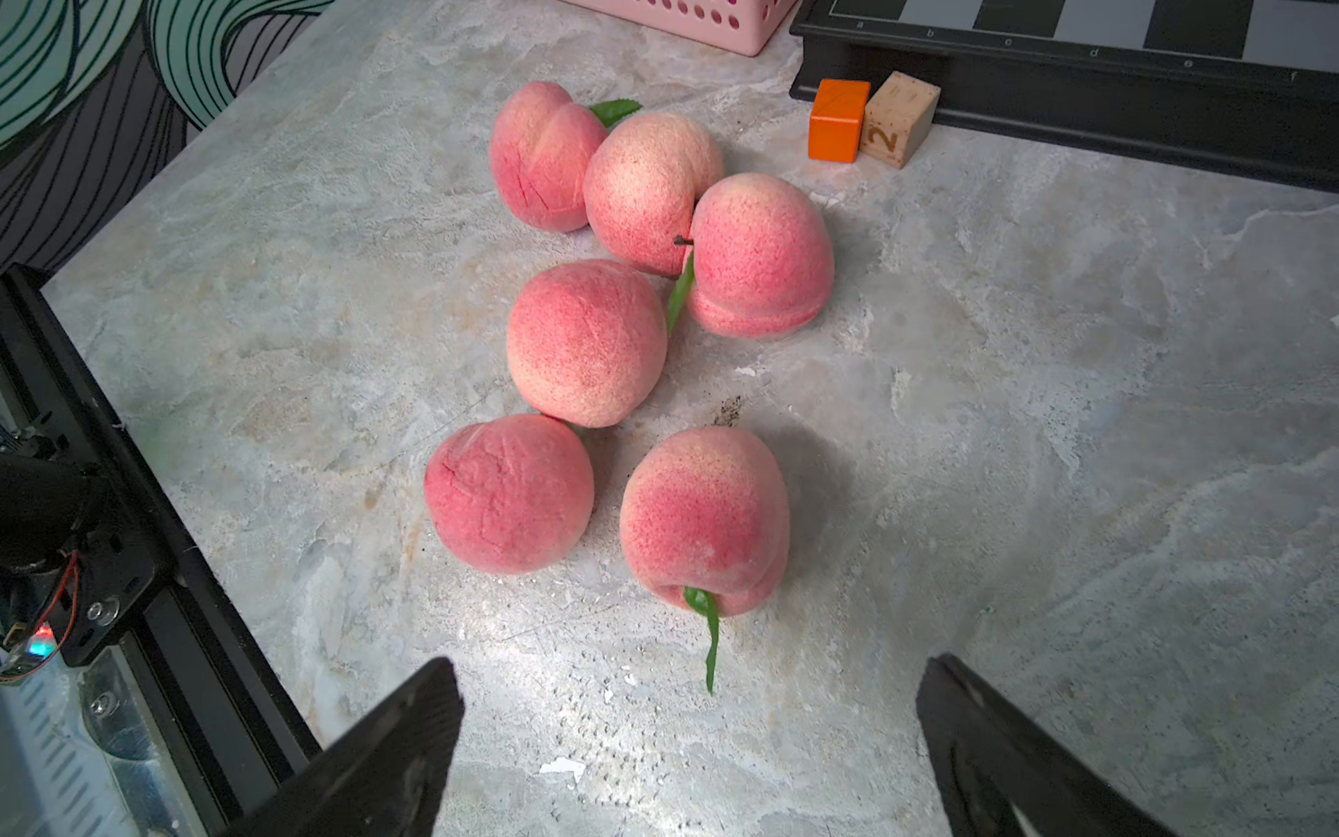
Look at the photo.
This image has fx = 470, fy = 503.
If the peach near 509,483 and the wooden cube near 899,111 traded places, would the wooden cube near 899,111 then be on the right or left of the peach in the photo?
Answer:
left
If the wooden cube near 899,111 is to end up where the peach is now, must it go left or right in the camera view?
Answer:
left
